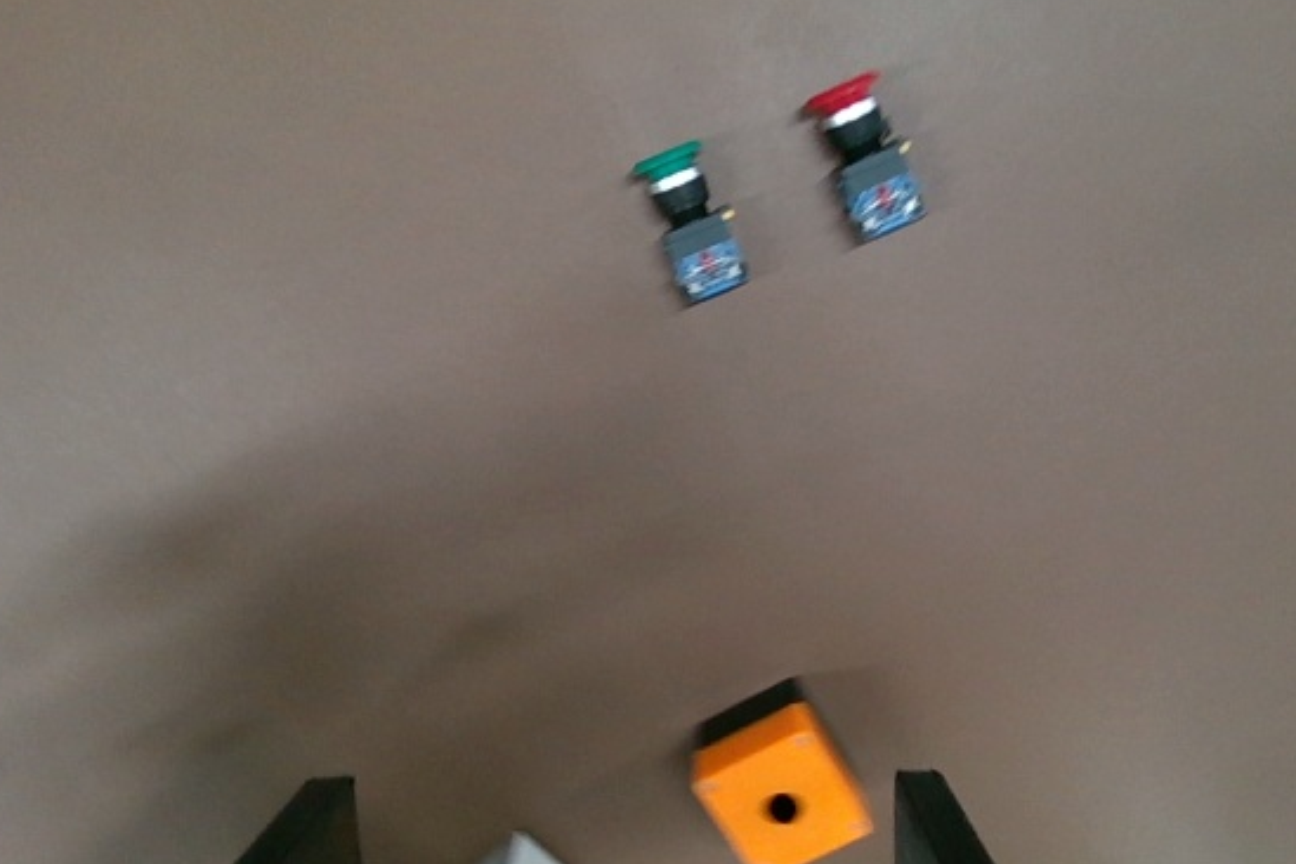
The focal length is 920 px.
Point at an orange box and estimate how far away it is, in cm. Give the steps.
Position in the image: (780, 777)
Edges: (734, 709), (813, 859)
Size in the image = √((813 − 734)² + (859 − 709)²) = 170 px
Actual size ≈ 9.7 cm
Distance = focal length × actual size / size in the image = 920 × 9.7 / 170 = 52.5 cm
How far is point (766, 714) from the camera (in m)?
0.556
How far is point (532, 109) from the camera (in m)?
0.483
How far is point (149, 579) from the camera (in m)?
0.565
